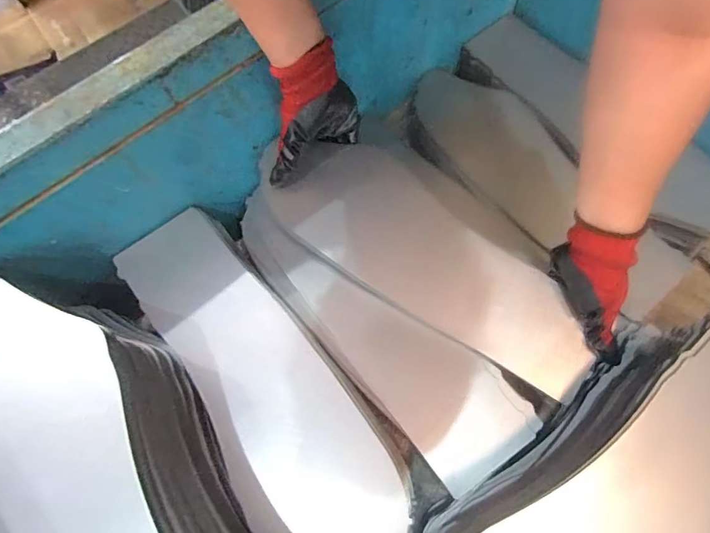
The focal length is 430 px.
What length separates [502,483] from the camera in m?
0.419

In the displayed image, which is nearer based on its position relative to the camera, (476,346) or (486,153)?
(476,346)

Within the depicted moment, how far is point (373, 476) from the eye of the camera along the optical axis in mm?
408

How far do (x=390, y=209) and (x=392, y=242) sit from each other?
0.139 feet

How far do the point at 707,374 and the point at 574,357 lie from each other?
11.5 cm

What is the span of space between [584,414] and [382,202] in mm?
332

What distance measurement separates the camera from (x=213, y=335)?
1.577 ft

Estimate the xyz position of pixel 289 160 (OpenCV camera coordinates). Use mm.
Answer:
(-72, -118, 496)

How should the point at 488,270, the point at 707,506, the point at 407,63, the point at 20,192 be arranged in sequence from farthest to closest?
the point at 407,63 → the point at 488,270 → the point at 20,192 → the point at 707,506

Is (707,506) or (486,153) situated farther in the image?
(486,153)

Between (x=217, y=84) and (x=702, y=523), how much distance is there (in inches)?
22.57

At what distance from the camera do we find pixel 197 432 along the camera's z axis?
0.440 meters

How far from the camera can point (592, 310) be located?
425 mm

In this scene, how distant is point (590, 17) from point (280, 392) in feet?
2.261

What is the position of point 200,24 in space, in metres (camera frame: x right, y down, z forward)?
(-0.139, -0.220, 0.417)

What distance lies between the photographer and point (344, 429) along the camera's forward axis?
43.2 centimetres

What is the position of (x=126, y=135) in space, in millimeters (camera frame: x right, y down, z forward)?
(-210, -120, 425)

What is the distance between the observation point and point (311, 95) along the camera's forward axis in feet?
1.479

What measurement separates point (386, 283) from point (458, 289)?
0.084 m

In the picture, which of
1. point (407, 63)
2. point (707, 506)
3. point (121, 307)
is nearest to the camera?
point (707, 506)

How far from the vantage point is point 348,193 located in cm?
52.9

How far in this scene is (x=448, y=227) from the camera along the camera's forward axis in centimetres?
51.2
